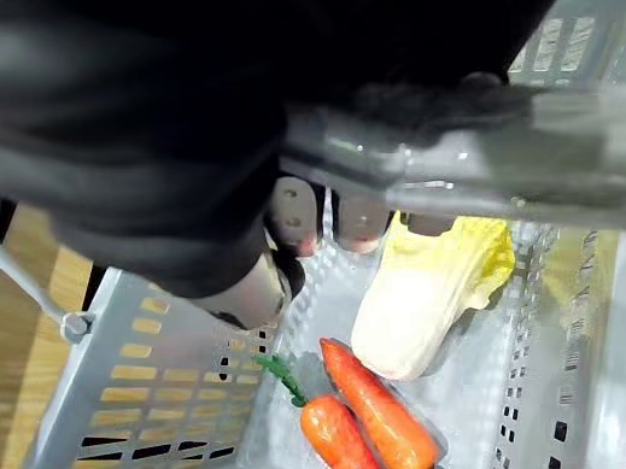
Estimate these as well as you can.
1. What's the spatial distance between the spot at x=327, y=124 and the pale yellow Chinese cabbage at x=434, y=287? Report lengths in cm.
22.7 centimetres.
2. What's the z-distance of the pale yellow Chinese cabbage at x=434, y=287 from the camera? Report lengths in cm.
26.7 centimetres.
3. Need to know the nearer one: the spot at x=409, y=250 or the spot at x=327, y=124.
The spot at x=327, y=124.
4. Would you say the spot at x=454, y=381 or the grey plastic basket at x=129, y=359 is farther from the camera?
The spot at x=454, y=381.
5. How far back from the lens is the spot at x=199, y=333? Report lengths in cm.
28.3 centimetres.
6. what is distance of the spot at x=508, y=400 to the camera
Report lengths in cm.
26.7 centimetres.
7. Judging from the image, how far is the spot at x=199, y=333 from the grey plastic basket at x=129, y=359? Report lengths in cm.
5.8 centimetres.
